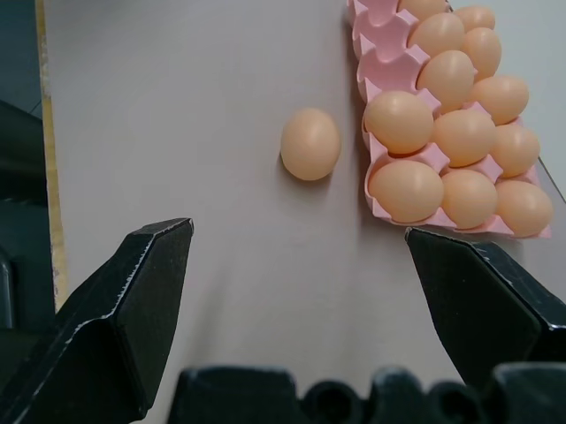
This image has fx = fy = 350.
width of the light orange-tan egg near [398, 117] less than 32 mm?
no
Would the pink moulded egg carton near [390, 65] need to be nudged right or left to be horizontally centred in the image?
left
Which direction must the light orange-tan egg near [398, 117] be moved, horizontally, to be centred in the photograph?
left
